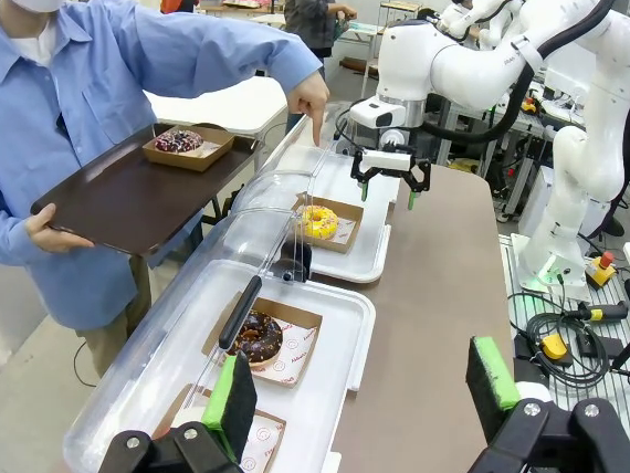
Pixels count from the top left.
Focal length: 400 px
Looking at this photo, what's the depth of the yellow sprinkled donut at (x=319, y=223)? 30.7 inches
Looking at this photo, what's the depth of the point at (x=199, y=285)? 24.7 inches
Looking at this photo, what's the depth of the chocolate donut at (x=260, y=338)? 21.8 inches
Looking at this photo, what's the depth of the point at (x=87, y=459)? 14.7 inches
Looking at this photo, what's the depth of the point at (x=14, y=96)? 16.8 inches
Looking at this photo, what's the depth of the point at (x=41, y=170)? 19.1 inches
